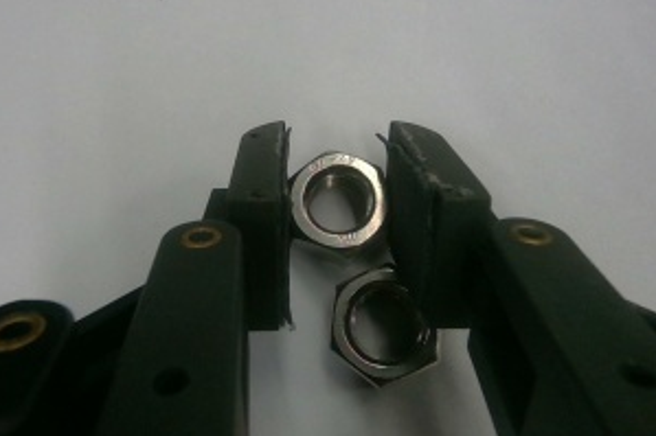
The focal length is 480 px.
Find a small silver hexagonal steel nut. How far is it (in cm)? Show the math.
Pixel: (400, 358)
Endpoints: (344, 284), (408, 373)
Size in the image = √((408 − 344)² + (373 − 284)²) = 110 px
Actual size ≈ 1.8 cm
Distance = focal length × actual size / size in the image = 480 × 1.8 / 110 = 7.9 cm
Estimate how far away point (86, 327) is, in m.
0.065
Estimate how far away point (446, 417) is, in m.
0.093
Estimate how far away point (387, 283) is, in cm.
8.4
